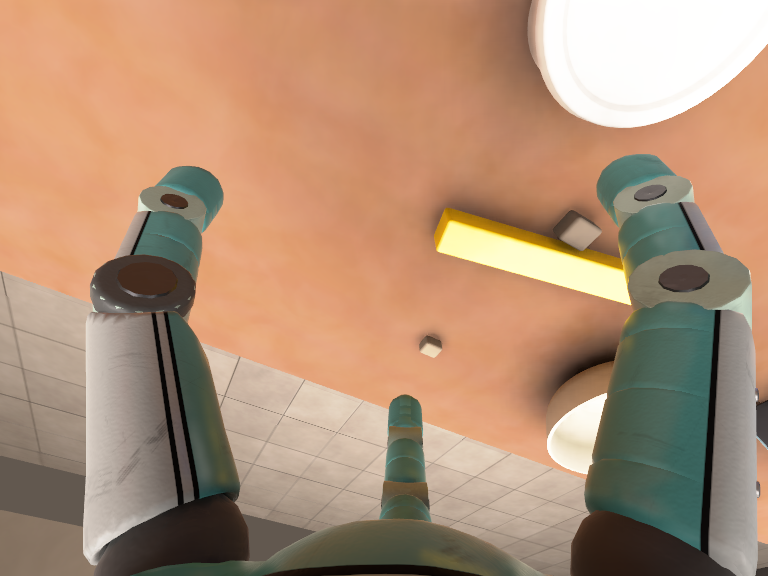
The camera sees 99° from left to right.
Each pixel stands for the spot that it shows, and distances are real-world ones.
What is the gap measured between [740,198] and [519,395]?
0.190 meters

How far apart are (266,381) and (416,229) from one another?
1519 millimetres

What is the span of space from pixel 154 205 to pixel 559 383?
292mm

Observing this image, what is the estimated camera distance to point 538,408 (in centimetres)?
28.9

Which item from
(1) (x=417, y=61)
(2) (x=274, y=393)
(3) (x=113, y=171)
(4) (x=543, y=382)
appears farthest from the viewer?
(2) (x=274, y=393)

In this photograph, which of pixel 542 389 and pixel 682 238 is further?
pixel 542 389

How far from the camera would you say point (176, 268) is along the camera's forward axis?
0.074 meters

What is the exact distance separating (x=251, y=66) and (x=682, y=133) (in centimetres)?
20.8

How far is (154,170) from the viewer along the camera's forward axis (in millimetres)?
181

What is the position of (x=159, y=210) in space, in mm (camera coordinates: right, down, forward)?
(-60, -21, 87)

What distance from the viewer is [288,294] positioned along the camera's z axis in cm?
22.7

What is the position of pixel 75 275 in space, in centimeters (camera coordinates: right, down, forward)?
(-21.4, -0.9, 22.6)

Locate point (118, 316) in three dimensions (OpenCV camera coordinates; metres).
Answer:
(-0.050, 0.005, 0.061)

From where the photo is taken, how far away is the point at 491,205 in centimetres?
18.4

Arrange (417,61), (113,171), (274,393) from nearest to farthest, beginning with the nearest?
(417,61) < (113,171) < (274,393)

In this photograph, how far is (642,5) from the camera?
9.5 cm

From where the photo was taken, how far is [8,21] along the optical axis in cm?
14.5

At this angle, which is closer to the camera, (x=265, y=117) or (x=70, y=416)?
(x=265, y=117)

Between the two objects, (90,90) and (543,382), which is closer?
(90,90)

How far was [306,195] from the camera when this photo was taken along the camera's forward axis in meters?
0.185

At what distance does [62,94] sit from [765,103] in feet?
1.096

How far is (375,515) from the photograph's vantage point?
2.359 m

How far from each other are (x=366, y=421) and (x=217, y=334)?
1563mm
